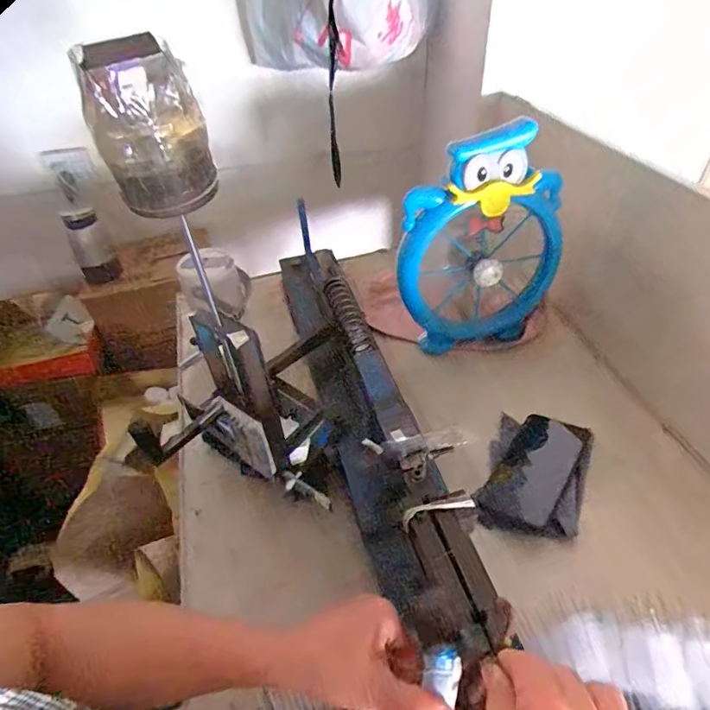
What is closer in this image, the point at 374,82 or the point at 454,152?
the point at 454,152

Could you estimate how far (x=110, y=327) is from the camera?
1242 millimetres

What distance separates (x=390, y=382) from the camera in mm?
541

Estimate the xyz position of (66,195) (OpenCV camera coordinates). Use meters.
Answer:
(-0.686, -0.378, 1.157)

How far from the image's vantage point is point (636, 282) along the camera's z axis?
632mm

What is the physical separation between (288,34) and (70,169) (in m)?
0.584

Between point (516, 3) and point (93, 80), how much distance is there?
79.5 centimetres

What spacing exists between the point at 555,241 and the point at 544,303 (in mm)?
103

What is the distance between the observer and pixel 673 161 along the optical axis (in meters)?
1.365

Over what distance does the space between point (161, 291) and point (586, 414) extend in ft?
3.138

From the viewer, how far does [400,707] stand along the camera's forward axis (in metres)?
0.314

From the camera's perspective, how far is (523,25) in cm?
84.0

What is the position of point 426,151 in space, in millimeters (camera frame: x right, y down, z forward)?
(190, -543, 1301)

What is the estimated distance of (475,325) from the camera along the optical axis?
0.754 meters

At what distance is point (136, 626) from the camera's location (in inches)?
13.11

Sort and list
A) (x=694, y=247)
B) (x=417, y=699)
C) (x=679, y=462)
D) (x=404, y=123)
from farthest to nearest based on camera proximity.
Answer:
(x=404, y=123), (x=679, y=462), (x=694, y=247), (x=417, y=699)

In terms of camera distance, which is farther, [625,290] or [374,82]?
[374,82]

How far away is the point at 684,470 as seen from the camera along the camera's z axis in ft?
1.992

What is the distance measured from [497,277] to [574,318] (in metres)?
0.141

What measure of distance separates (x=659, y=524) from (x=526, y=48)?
0.814m

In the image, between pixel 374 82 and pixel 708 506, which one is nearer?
pixel 708 506

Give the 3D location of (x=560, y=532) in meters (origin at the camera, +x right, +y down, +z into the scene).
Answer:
(0.222, 0.192, 0.527)

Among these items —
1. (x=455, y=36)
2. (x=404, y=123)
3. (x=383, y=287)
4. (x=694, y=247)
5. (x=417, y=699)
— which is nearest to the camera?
(x=417, y=699)
